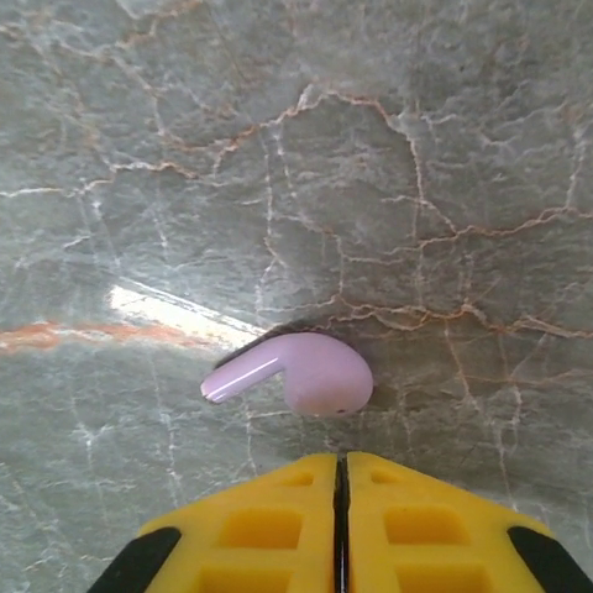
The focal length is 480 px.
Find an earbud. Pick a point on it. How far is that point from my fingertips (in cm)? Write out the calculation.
Where the fingertips would meet: at (344, 474), depth ≈ 9.3 cm
Earbud: at (328, 376), depth ≈ 8.9 cm
Forward = object depth - fingertip depth = 8.9 - 9.3 = -0.4 cm
Right of the fingertips ≈ -0.3 cm
Down from the fingertips ≈ -2.0 cm
Distance = √(forward² + right² + down²) = √((-0.4)² + (-0.3)² + (-2.0)²) = 2.1 cm
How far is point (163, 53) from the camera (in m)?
0.08
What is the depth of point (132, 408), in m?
0.10
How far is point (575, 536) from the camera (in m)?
0.10
